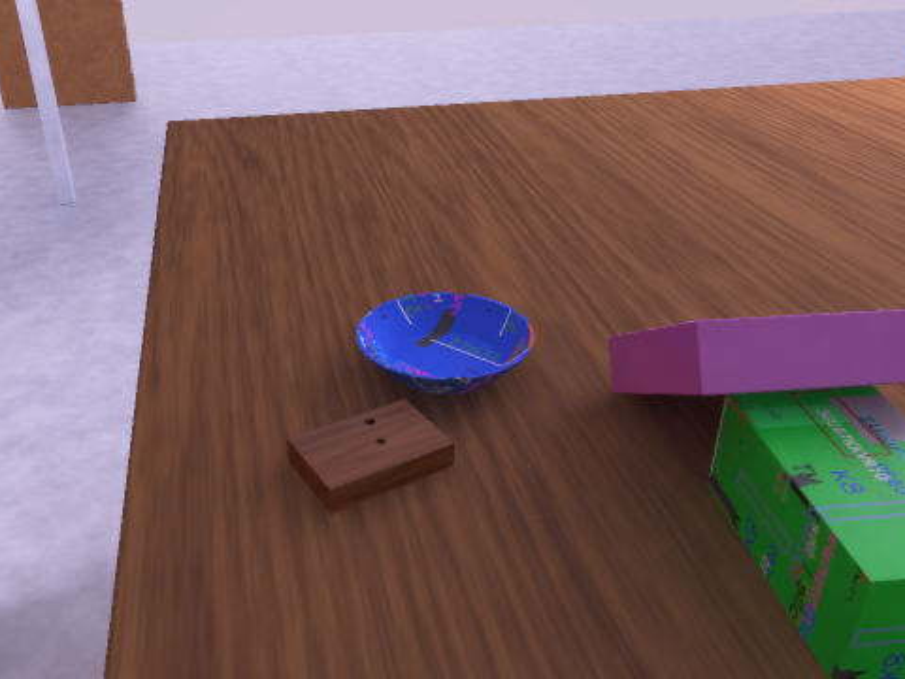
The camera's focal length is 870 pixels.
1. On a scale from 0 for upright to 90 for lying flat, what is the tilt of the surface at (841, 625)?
Roughly 0 degrees.
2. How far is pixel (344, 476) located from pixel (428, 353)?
Roughly 120 millimetres.
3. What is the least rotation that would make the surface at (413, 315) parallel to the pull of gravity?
Roughly 41 degrees.
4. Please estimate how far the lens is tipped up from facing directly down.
Roughly 61 degrees.
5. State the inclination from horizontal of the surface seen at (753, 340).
Roughly 58 degrees.
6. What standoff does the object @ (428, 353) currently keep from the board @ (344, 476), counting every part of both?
Roughly 11 millimetres.
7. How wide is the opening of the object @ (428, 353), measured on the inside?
Roughly 87 millimetres.
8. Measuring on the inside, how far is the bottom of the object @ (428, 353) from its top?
Roughly 17 millimetres.
